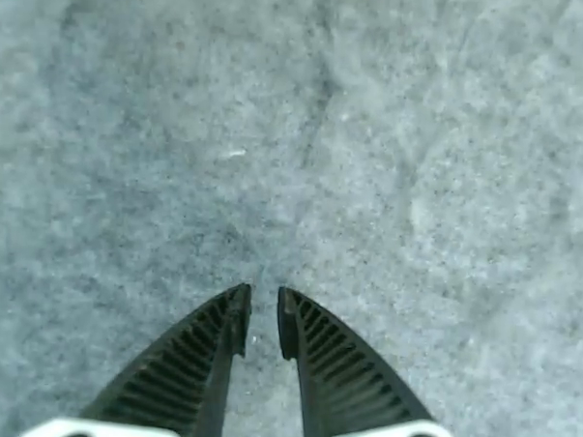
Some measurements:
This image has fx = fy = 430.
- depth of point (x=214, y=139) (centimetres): 13.7
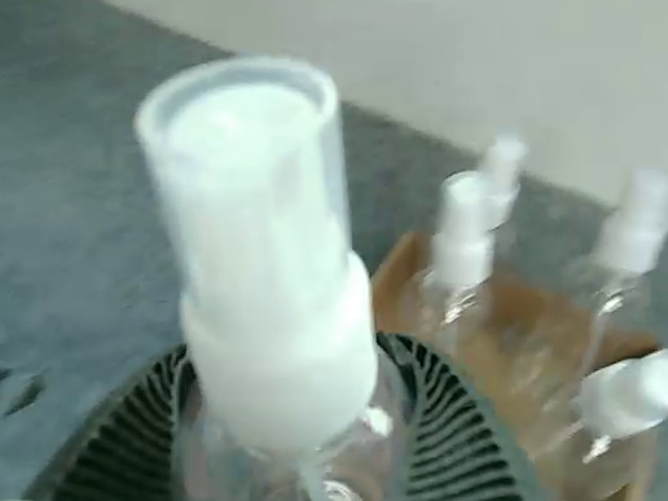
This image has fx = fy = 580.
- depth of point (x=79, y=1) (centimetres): 58.3
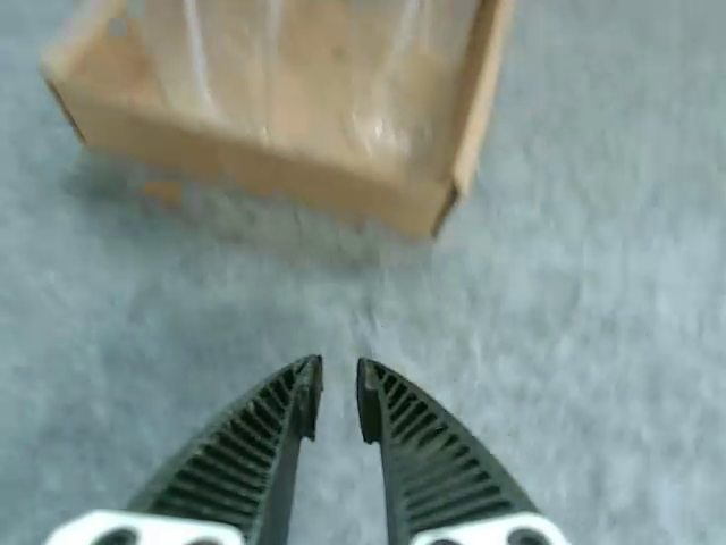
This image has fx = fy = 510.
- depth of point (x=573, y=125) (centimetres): 24.8
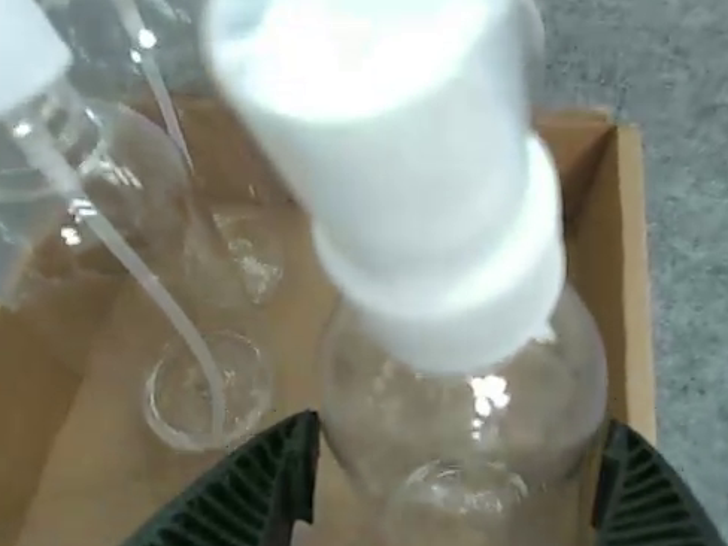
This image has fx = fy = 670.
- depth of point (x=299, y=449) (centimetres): 10.6
